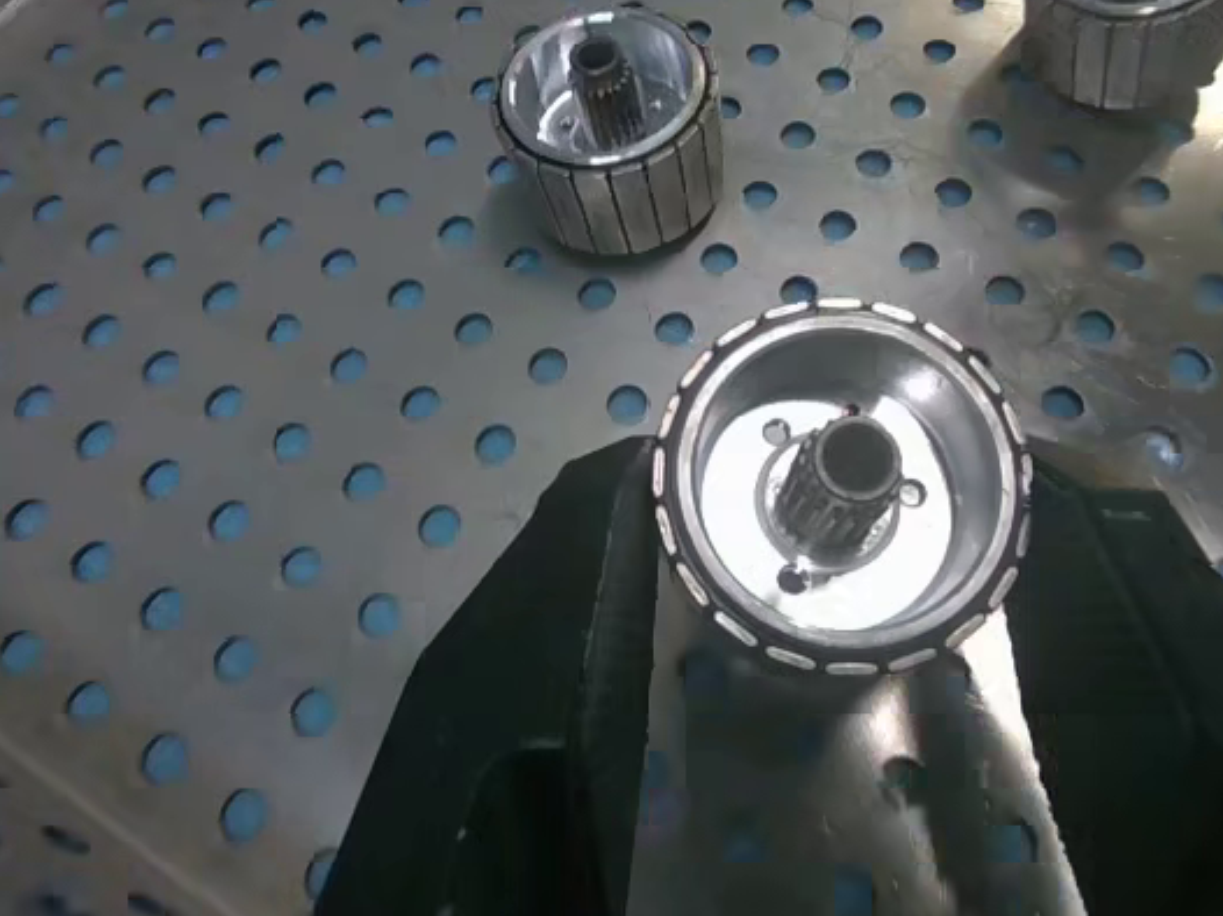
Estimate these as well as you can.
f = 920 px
**If the robot exchanged the positions of the ribbed silver metal roller at x=845, y=470 and the ribbed silver-grey metal roller at x=608, y=98, would the ribbed silver metal roller at x=845, y=470 appear on the right or left of the ribbed silver-grey metal roller at x=608, y=98?**
Left

**Would turning the camera right reduce the error in centring the ribbed silver metal roller at x=845, y=470?**
Yes

**Using top-left origin pixel coordinates, which of the ribbed silver metal roller at x=845, y=470 or the ribbed silver-grey metal roller at x=608, y=98 has the minimum vertical coordinate?**
The ribbed silver-grey metal roller

